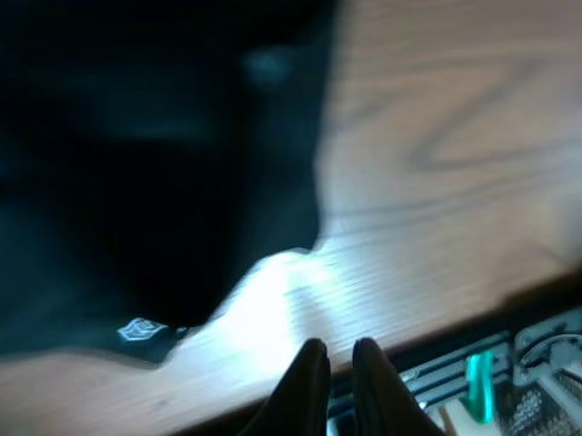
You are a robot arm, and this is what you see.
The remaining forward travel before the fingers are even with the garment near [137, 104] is 12.9 cm.
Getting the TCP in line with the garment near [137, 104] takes 10.1 cm to the left and 3.8 cm up.
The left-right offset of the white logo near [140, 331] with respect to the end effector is 11.9 cm to the left.
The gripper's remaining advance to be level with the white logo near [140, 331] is 10.8 cm.
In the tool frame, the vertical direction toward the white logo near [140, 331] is down.
